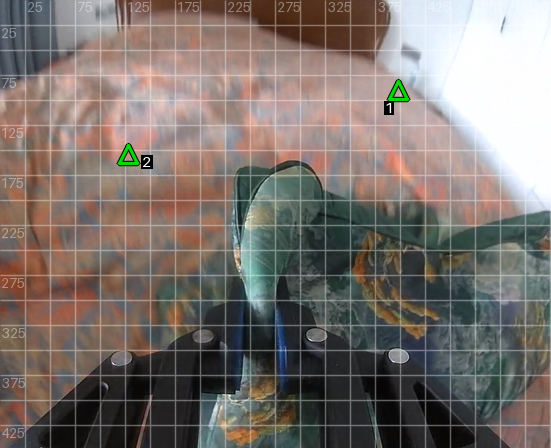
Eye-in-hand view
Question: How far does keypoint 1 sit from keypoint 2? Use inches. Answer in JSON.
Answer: {"estimate_in": 48.3}

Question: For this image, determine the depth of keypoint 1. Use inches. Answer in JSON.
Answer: {"estimate_in": 42.4}

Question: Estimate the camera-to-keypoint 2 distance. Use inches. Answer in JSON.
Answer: {"estimate_in": 14.1}

